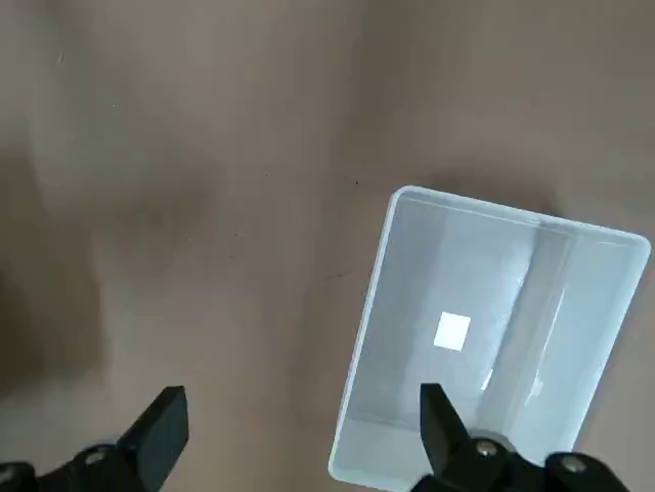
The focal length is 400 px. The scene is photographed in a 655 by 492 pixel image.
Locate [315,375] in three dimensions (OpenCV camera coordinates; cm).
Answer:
(-1.7, 16.5, 51.1)

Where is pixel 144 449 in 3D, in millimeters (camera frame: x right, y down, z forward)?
(-50, 55, 107)

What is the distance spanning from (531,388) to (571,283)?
13.9 cm

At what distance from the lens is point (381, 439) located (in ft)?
1.62

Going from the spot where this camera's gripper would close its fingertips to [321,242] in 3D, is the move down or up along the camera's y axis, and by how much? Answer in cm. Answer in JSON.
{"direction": "up", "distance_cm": 6.1}

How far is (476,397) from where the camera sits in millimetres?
503

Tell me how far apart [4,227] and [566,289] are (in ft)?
2.26

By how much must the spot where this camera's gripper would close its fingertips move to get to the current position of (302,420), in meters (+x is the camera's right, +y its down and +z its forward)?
(-0.027, 0.175, 0.369)

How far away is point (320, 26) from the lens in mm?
425

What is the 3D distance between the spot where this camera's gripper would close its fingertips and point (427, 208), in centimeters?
34.2

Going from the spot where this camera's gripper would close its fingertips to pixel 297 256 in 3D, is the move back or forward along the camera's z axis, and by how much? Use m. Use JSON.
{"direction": "forward", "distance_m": 0.324}

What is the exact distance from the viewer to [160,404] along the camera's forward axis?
12.4cm

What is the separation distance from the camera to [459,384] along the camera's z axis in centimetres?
50.1

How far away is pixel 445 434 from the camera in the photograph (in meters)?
0.11

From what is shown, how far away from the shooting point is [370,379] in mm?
506

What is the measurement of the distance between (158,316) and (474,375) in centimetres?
40.9

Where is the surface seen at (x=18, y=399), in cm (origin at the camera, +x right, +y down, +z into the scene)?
(-42.7, 20.9, 54.3)

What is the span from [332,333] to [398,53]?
1.092ft

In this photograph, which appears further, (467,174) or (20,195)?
(20,195)

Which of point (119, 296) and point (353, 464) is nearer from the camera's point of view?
point (353, 464)

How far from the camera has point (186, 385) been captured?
0.53 metres

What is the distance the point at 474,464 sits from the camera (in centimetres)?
9.0

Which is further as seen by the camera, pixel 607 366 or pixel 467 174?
pixel 607 366

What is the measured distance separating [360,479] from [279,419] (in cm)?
14.3

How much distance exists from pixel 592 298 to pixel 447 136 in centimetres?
23.0
